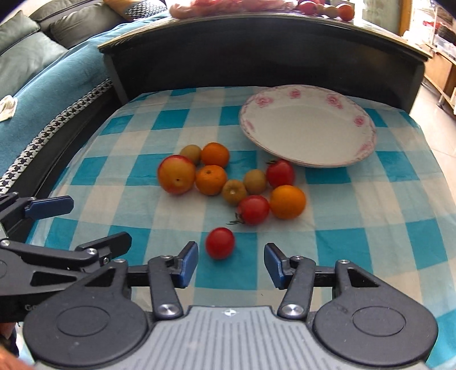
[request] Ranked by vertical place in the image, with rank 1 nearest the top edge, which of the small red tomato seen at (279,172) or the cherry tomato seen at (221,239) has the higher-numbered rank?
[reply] the cherry tomato
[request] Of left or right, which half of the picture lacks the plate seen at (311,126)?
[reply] left
